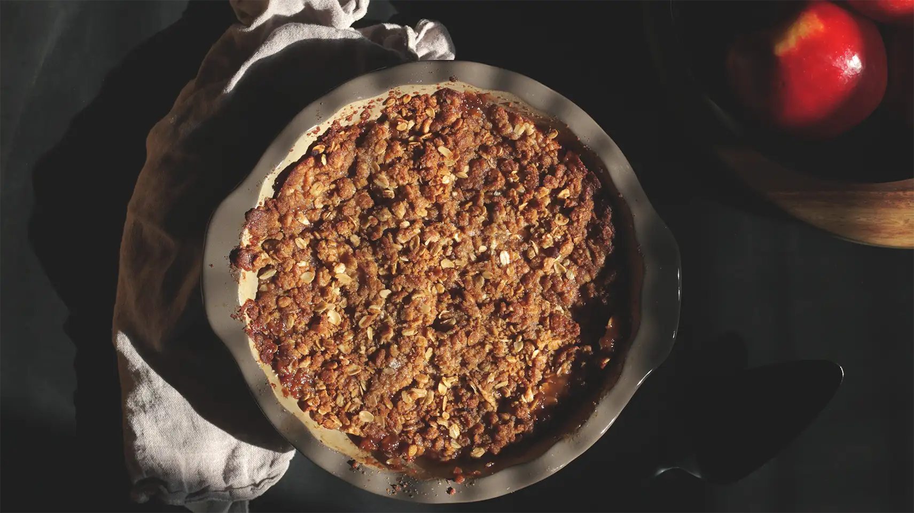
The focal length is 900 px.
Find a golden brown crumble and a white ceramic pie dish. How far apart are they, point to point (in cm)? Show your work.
Golden brown crumble: pixel (432, 277), depth ≈ 52.8 cm
White ceramic pie dish: pixel (531, 101), depth ≈ 51.0 cm
Gap in the image plane ≈ 11.5 cm
Depth gap = 52.8 - 51.0 = 1.8 cm
Total distance = sqrt(gap in the image plane^2 + depth gap^2) = sqrt(11.5^2 + 1.8^2) = 11.6 cm
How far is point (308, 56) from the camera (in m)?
0.543
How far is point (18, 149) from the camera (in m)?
0.589
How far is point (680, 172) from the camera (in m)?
0.600
